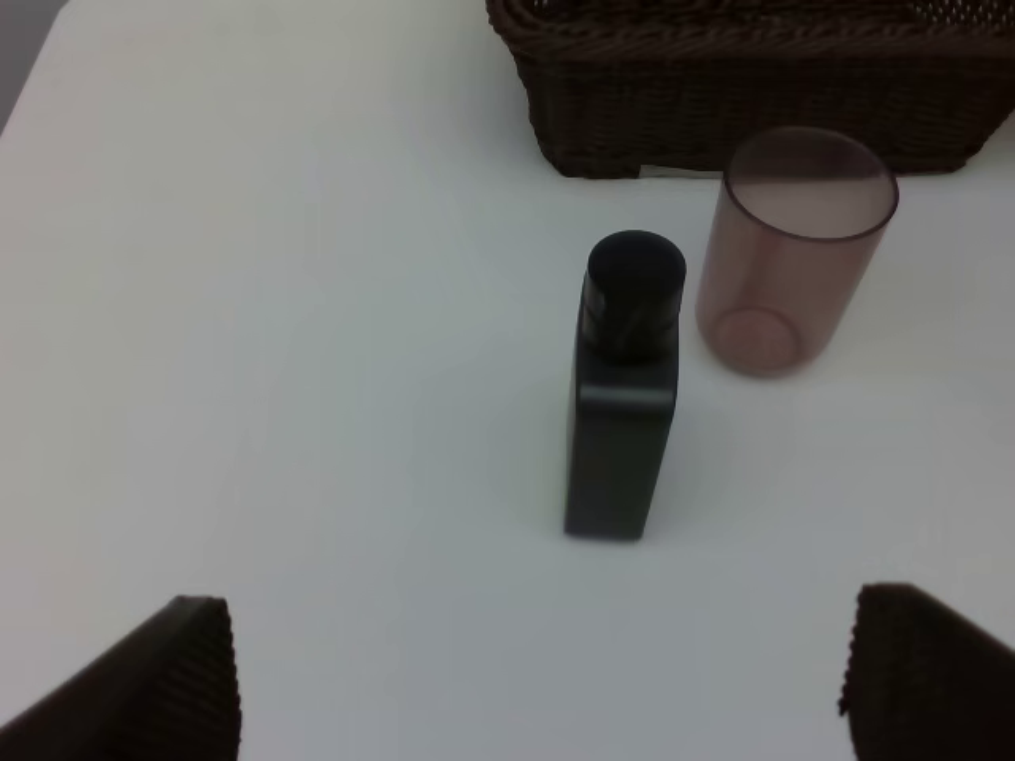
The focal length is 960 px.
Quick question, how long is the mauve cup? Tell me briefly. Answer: It measures roughly 10.6 centimetres.
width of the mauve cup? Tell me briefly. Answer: Around 6.1 centimetres, I'd say.
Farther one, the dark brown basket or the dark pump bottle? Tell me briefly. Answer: The dark brown basket is farther.
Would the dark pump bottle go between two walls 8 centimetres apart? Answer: Yes
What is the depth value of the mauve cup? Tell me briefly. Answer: 40.1 centimetres.
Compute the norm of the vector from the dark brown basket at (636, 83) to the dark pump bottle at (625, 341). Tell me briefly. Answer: They're about 18.8 centimetres apart.
